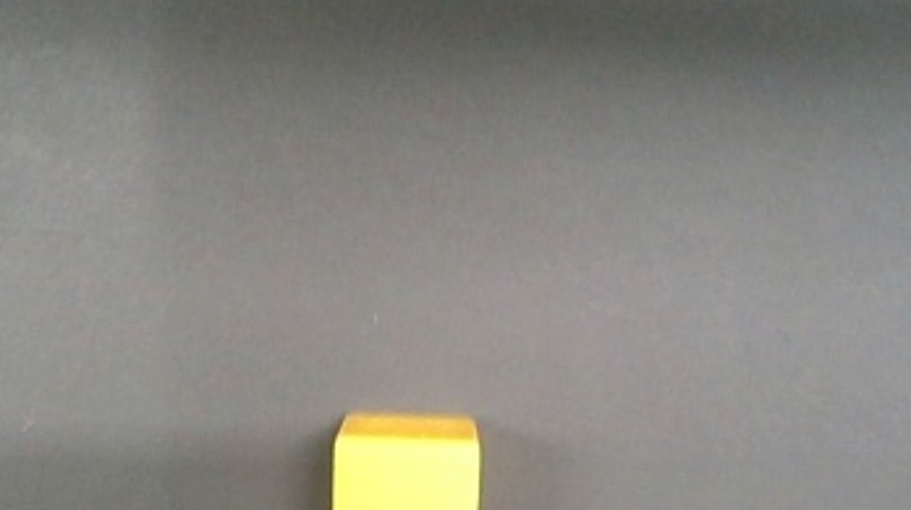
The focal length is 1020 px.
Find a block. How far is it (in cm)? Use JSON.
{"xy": [404, 500], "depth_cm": 34.9}
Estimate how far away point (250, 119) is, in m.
0.379
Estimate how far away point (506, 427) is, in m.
0.394
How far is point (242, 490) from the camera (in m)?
0.399
